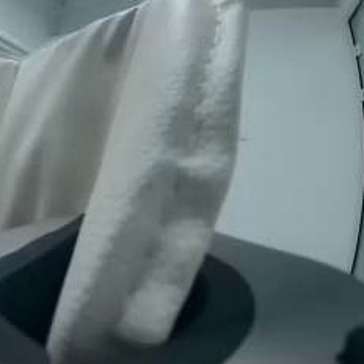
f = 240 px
distance from the spot at (129, 0) to the spot at (256, 17) (m) ... 1.54
the spot at (129, 0) camera distance (m) ... 2.25
the spot at (288, 79) camera depth (m) ... 1.90
3D dist the spot at (288, 79) to the spot at (270, 175) (m) ... 0.79
